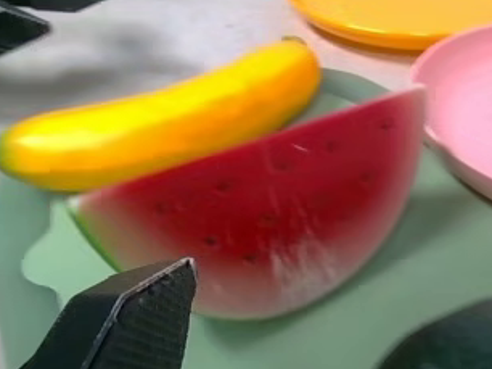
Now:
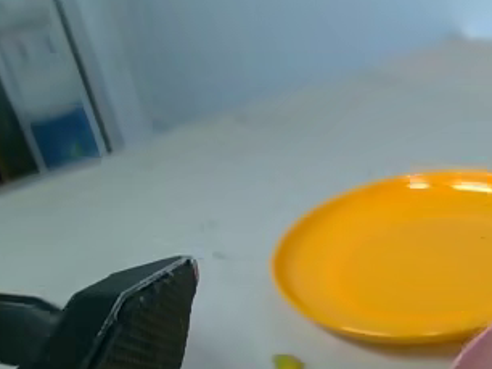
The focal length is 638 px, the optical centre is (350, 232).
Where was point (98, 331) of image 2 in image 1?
on the gripper
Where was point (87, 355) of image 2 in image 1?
on the gripper
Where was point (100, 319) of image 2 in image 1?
on the gripper
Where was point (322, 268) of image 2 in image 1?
out of view
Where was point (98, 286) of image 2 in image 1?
on the gripper
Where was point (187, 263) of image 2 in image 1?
on the gripper
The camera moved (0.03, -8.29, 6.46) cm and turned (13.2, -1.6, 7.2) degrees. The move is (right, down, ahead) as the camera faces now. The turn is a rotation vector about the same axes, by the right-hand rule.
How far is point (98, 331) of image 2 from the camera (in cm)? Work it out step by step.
Same point in image 1: it moves with the camera, so can't triangulate
Depth ≈ 6.9 cm
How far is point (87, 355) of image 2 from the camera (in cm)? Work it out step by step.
Same point in image 1: it moves with the camera, so can't triangulate
Depth ≈ 6.6 cm
